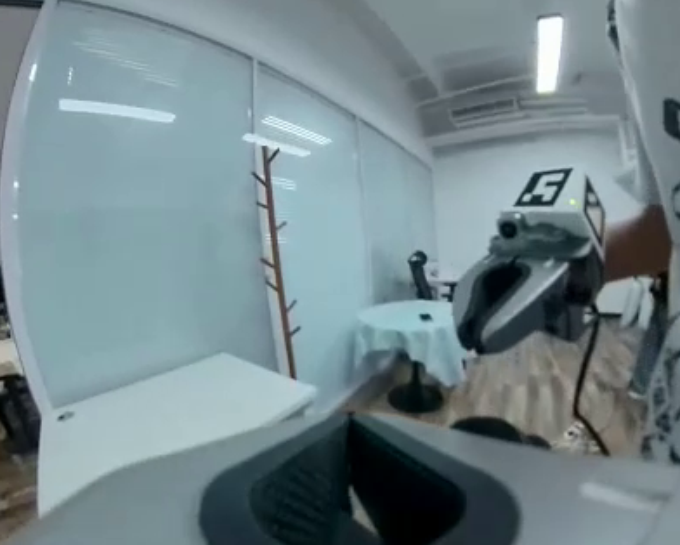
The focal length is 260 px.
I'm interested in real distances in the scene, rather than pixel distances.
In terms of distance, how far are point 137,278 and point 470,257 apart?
4.021 m

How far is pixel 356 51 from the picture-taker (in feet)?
7.032

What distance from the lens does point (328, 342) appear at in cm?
183.5

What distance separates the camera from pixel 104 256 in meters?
0.779

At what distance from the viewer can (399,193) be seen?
2848mm

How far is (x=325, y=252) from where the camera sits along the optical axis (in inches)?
71.83

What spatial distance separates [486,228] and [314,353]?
3.283 m

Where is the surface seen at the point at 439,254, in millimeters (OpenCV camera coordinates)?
(1574, -297, 3991)

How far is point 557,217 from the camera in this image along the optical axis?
193mm

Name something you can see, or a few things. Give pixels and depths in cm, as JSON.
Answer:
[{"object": "coat rack", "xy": [274, 262], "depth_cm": 116.8}]

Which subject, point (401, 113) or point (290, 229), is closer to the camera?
point (290, 229)

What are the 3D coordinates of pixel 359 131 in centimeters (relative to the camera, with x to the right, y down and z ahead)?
(18.2, -127.9, 221.2)

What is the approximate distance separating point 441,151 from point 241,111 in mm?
3597

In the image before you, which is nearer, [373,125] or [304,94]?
[304,94]

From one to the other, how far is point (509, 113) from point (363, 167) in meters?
2.326

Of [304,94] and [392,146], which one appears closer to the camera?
[304,94]

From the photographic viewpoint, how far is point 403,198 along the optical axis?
294.0cm

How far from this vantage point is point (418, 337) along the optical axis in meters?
1.433
